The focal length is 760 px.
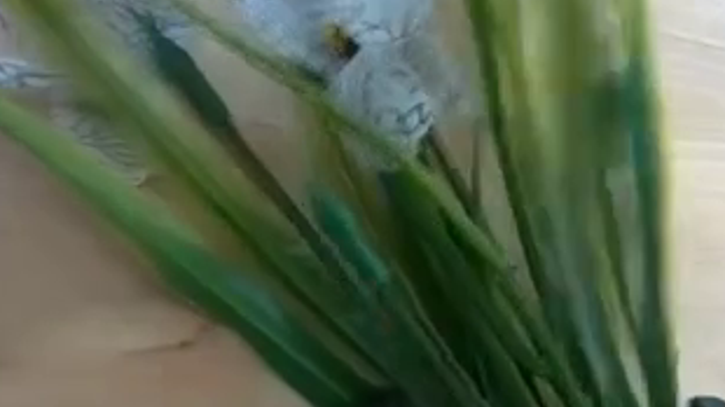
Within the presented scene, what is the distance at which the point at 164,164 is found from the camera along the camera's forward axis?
0.11 metres

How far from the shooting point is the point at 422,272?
108mm

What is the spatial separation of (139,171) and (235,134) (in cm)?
1.4

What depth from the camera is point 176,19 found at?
0.11 meters

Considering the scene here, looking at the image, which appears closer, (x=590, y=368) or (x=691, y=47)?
(x=590, y=368)

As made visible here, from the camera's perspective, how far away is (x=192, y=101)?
113mm

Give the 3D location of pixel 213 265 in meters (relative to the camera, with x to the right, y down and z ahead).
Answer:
(-0.021, 0.009, 0.111)

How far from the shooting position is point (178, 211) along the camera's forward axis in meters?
0.11

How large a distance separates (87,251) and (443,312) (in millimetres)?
51

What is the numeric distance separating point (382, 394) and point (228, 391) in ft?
0.08

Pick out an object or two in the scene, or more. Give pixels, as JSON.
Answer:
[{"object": "white-bloomed flower", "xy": [401, 197]}]

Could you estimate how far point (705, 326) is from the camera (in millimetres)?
135

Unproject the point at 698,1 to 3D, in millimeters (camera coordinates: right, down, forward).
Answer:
(68, -41, 150)

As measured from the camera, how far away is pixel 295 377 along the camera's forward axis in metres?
0.11

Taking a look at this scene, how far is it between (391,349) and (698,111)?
8.3 cm

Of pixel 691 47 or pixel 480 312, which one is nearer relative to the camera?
pixel 480 312

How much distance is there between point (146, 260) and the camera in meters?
0.11
